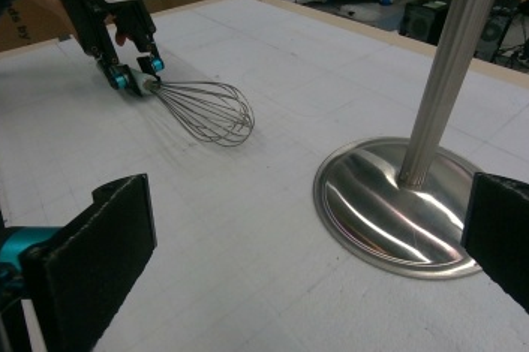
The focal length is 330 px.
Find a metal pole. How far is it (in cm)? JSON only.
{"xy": [469, 9], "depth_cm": 16.4}
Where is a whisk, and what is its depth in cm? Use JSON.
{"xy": [207, 105], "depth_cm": 37.5}
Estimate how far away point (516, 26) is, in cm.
220.0
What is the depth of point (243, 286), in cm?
20.6
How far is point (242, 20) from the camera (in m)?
0.591
